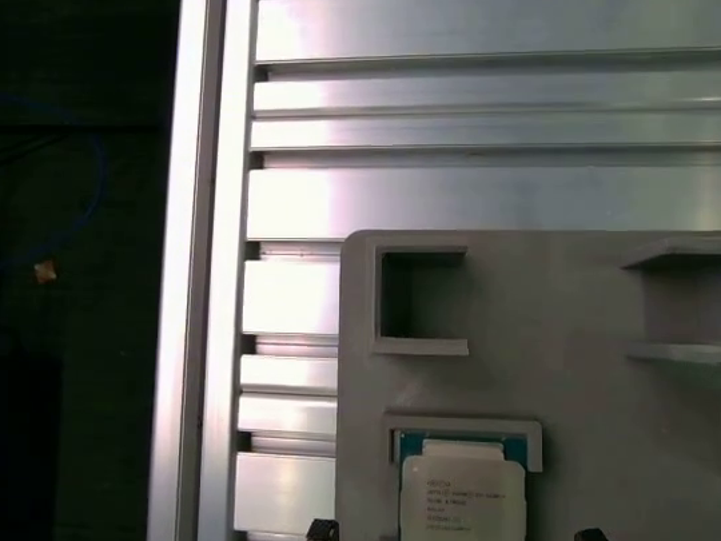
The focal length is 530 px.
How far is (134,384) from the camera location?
3.481 feet

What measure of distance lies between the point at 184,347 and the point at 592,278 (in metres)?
0.167

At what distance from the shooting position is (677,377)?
0.645ft

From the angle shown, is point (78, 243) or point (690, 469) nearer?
point (690, 469)

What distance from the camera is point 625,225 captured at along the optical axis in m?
0.209

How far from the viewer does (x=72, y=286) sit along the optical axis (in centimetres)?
109.3

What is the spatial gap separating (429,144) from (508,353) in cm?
9.0

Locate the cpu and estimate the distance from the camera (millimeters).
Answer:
(461, 514), 186 millimeters

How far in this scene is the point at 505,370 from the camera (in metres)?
0.203

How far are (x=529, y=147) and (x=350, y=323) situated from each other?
102 millimetres

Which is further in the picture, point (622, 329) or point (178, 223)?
point (178, 223)

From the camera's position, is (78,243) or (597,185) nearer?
(597,185)

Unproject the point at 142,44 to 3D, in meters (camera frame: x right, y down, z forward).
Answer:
(-0.479, -0.496, 1.142)

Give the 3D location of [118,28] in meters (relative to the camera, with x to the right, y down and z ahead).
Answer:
(-0.538, -0.537, 1.153)

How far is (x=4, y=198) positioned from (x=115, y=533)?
74.5 centimetres

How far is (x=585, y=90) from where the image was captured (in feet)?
0.710

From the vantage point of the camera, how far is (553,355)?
7.94 inches

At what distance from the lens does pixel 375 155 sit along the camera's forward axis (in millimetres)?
224
